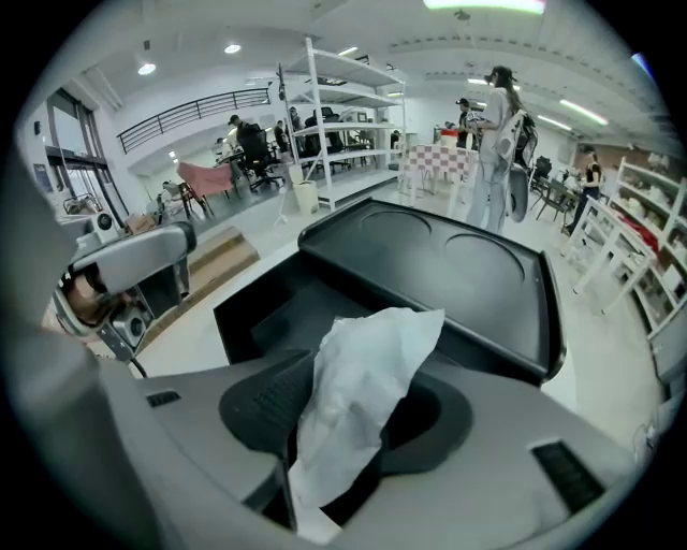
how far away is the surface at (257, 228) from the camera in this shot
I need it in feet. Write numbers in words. seven feet
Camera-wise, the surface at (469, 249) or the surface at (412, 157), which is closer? the surface at (469, 249)
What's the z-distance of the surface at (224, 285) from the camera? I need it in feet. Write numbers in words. four feet
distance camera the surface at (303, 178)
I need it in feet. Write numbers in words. seven feet
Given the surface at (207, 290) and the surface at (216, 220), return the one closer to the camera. the surface at (207, 290)
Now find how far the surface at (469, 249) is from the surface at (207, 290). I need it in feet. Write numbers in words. six feet
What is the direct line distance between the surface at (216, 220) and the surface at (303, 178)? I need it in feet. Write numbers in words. four feet
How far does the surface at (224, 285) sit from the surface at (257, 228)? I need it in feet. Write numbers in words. three feet
